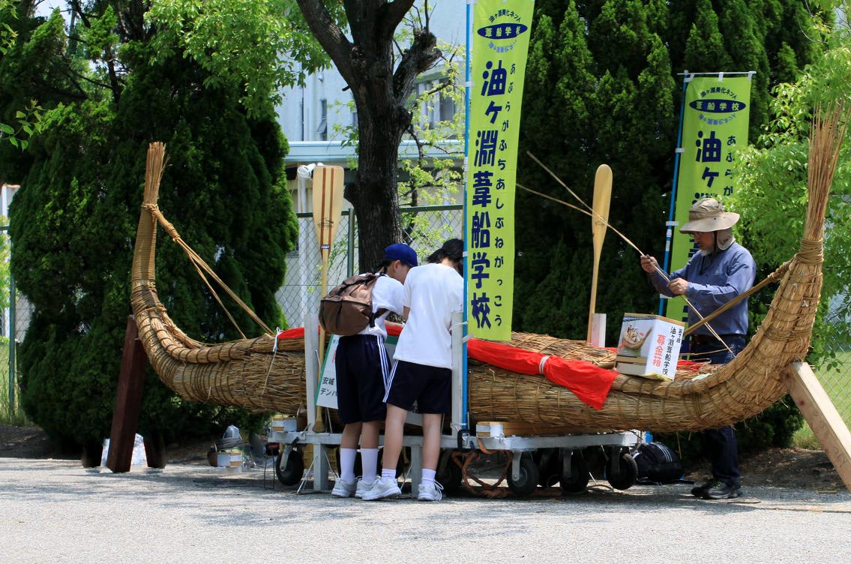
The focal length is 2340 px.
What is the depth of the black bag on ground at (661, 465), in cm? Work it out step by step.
Endpoints: (635, 462), (680, 462)
Actual size: about 28.7 cm
Size in the image = 680 - 635 = 45 px
Distance from the camera = focal length * actual size / size in the image = 2340 * 28.7 / 45 = 1492.4 cm
